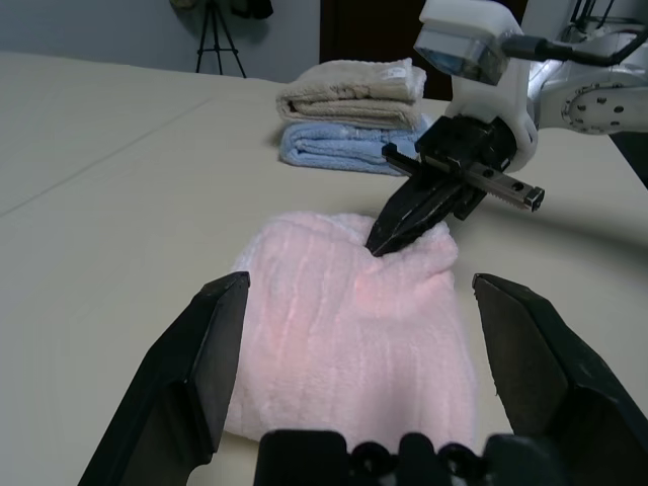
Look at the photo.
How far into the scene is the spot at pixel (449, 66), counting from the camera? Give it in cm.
22.2 centimetres

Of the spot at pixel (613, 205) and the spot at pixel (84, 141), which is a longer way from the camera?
The spot at pixel (84, 141)

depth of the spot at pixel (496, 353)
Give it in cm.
10.5 centimetres

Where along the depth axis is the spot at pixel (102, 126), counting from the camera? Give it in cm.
52.4 centimetres

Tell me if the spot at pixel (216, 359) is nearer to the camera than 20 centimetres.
Yep

